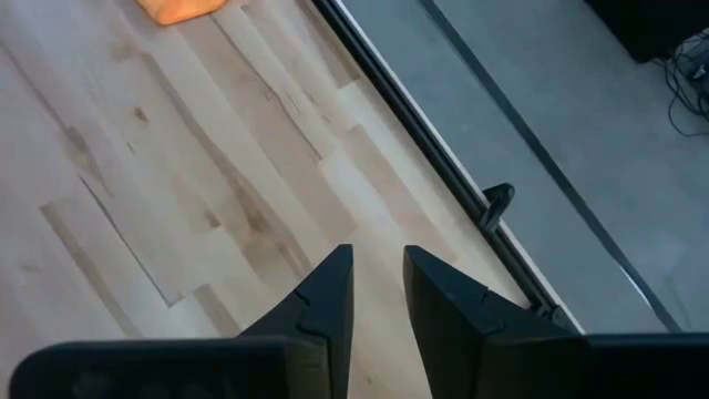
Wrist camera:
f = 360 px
Along the camera's viewing axis, point (58, 54) is 0.397 m out.
Along the camera's viewing axis, point (78, 51) is 0.405 m out.
Along the camera's viewing axis, point (394, 374) is 0.421 m out.
Along the camera's viewing axis, point (592, 261) is 1.735 m out.
Along the camera's viewing axis, point (410, 146) is 0.507 m out.
Along the camera's viewing axis, point (500, 30) is 1.932 m out.
